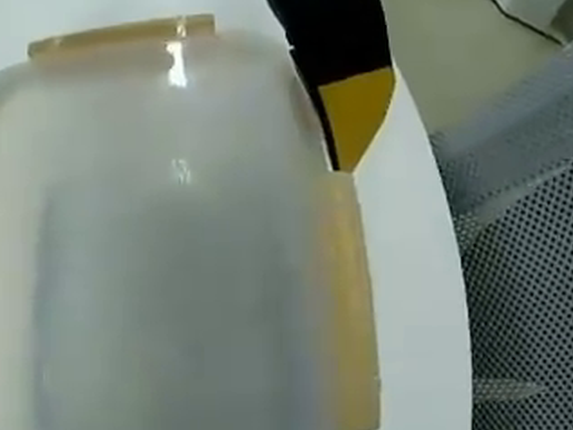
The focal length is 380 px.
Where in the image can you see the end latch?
(122, 33)

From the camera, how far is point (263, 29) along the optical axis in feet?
0.694

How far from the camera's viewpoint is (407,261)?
17.2cm

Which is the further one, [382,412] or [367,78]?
[382,412]

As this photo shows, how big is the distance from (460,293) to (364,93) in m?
0.122

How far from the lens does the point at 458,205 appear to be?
20.3cm

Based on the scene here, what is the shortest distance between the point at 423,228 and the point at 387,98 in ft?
0.333

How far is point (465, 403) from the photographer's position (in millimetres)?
154

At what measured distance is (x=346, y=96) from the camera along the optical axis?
92 mm

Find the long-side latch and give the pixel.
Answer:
(349, 317)

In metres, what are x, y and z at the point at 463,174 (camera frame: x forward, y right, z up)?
(0.197, 0.101, 0.025)

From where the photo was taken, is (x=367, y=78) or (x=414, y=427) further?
(x=414, y=427)

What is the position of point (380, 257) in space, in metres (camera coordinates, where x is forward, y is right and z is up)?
(0.170, 0.043, -0.017)

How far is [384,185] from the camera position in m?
0.184

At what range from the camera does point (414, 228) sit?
179mm

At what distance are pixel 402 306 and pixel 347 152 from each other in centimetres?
8.6

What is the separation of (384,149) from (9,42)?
0.237m

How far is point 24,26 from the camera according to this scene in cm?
19.3
